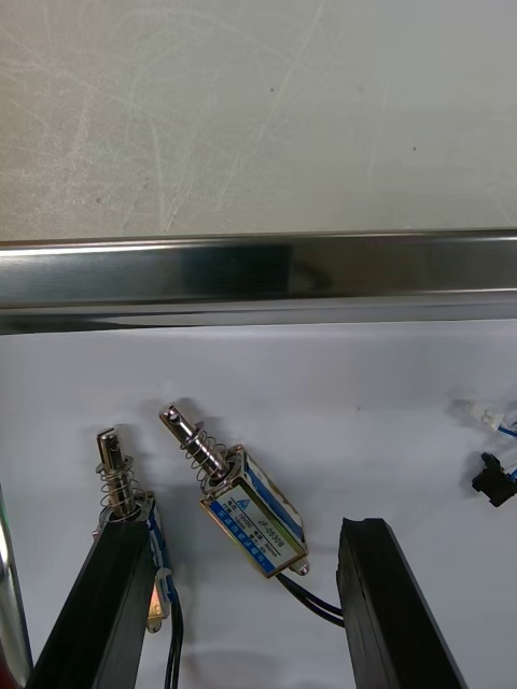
Input: Which one's nearer, the spot at pixel (30, 178) or the metal tray at pixel (259, 273)?
1: the spot at pixel (30, 178)
2: the metal tray at pixel (259, 273)
Output: 2
Input: Camera-to-spot at pixel (437, 292) range?
1: 0.08 meters
2: 0.04 meters
Output: 1
Input: is the spot at pixel (489, 287) closer than 0.2 meters to the camera
1: No
2: Yes
Output: 2
Input: Find the depth of the spot at pixel (162, 470).
1: 0.12 meters
2: 0.23 meters
3: 0.47 meters
Output: 1
